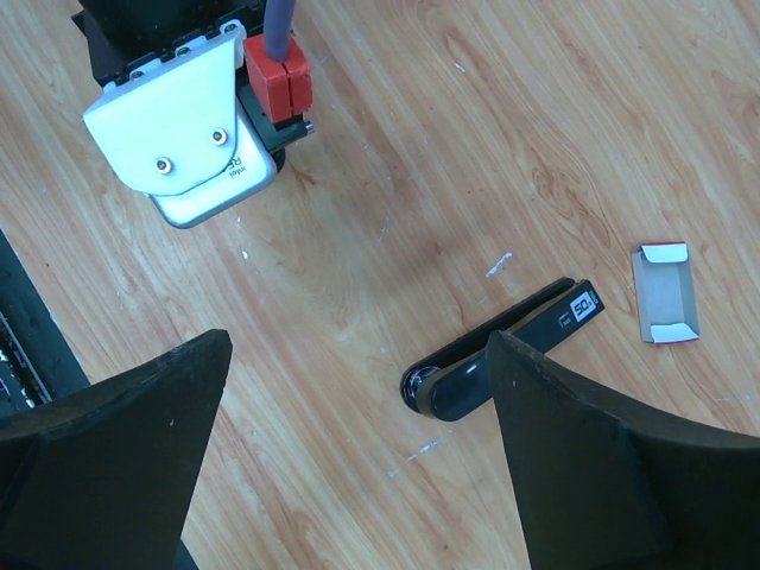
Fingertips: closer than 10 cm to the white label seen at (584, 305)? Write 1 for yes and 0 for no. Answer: 0
